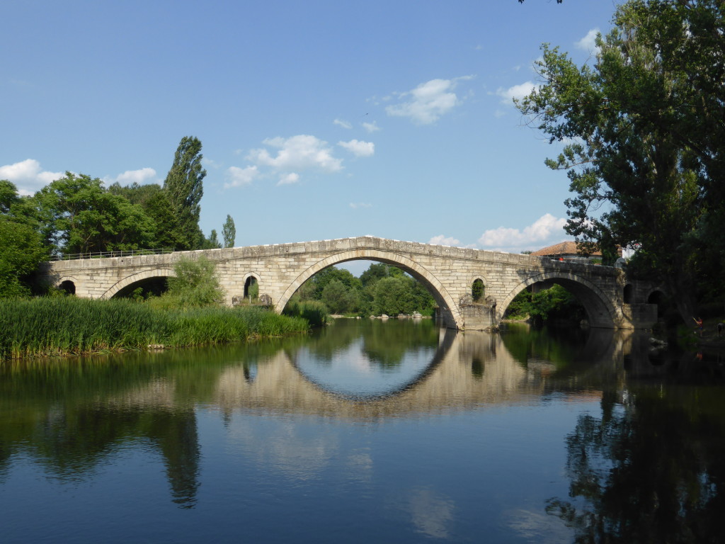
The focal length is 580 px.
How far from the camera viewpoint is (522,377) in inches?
501

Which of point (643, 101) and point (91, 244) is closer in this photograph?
point (643, 101)

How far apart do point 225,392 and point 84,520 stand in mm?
5483

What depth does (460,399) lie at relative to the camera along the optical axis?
9945mm

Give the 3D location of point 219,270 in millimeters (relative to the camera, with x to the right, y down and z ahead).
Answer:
(-5897, -44, 24016)

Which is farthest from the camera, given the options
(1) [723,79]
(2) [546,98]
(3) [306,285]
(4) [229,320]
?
(3) [306,285]

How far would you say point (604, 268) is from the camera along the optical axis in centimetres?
2881

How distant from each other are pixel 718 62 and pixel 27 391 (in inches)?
630

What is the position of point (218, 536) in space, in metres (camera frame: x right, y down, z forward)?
(-1.10, 2.03, 4.48)

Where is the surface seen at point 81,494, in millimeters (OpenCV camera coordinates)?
(-2550, 2017, 5305)

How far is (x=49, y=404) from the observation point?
904 cm

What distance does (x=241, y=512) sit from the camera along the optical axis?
16.2 feet

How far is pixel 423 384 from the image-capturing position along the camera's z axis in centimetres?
1167

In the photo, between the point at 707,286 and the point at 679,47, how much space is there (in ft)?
43.1

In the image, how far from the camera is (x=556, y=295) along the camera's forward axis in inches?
1437

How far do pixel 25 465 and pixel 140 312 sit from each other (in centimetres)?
1140

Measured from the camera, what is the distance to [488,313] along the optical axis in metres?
26.5

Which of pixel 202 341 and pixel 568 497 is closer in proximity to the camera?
pixel 568 497

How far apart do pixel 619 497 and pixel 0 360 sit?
14006mm

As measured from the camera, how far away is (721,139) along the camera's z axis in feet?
45.8

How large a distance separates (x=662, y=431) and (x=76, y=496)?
689 centimetres

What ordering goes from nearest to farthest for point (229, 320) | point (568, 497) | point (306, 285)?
point (568, 497) < point (229, 320) < point (306, 285)

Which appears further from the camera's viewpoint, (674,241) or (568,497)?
(674,241)
